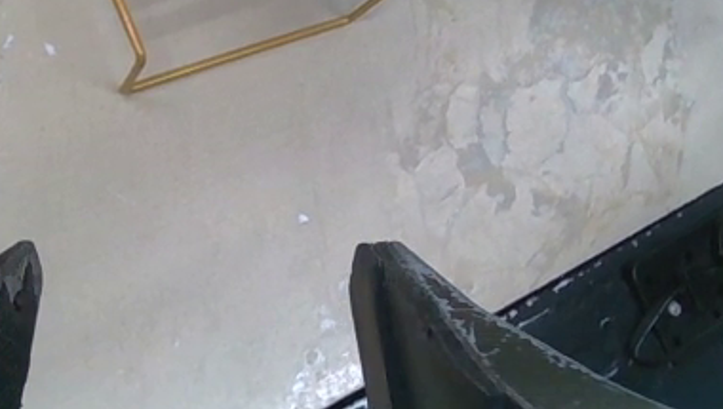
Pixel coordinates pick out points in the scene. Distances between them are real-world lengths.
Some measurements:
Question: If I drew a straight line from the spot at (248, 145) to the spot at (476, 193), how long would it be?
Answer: Approx. 15.0 cm

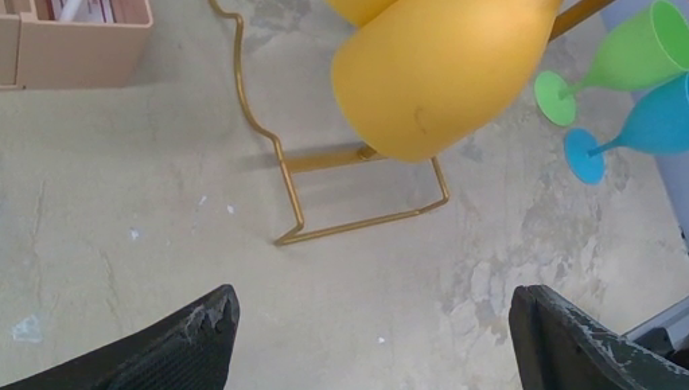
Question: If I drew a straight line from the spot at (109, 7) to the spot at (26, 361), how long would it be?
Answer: Approx. 24.0 cm

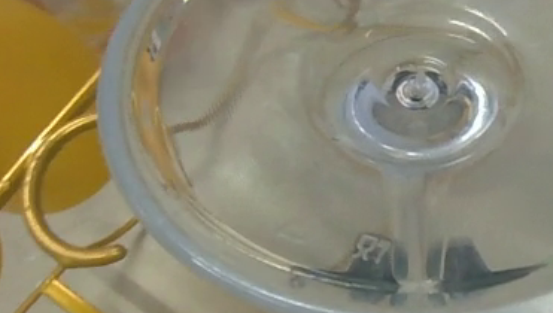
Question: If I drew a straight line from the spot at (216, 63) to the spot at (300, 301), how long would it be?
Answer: Approx. 4.7 cm

